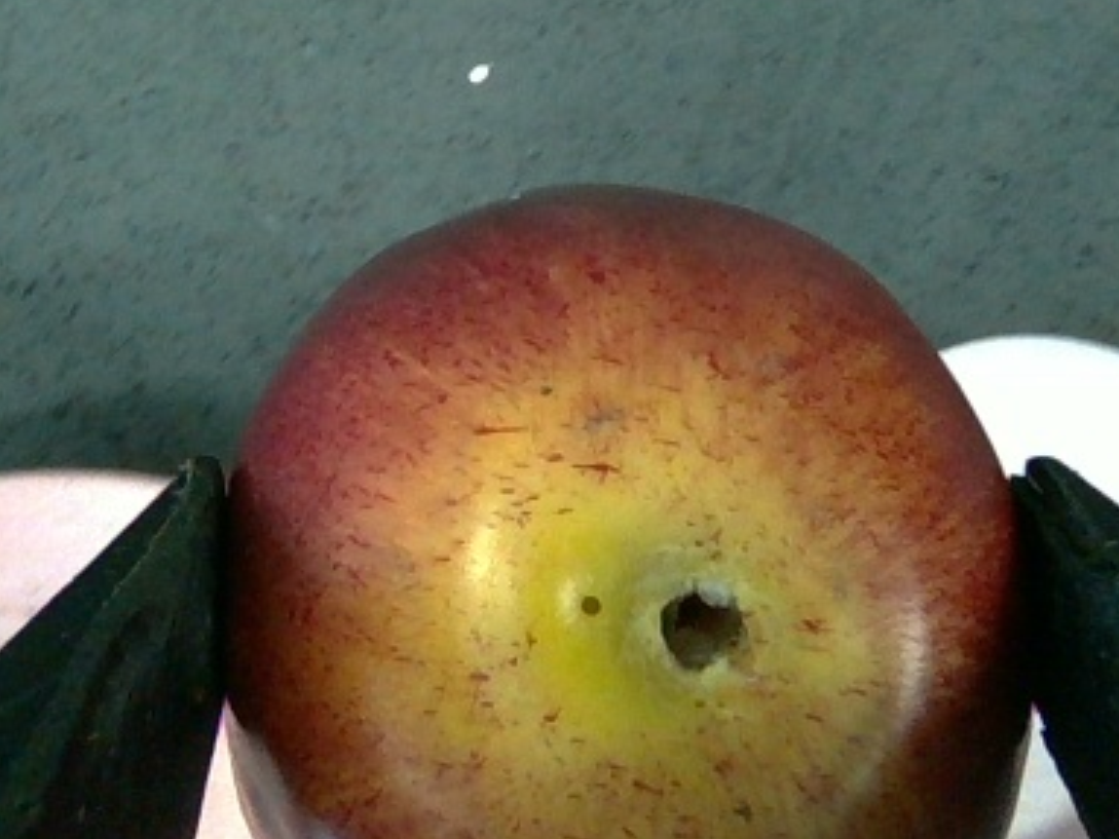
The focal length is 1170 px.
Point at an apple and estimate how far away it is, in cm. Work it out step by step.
Pixel: (626, 542)
Endpoints: (229, 565), (1015, 565)
Apparent size = 1015 − 229 = 786 px
Actual size ≈ 5.9 cm
Distance from the camera = focal length × actual size / apparent size = 1170 × 5.9 / 786 = 8.8 cm
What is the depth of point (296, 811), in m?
0.086
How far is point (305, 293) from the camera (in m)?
0.282
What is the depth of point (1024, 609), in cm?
8.8
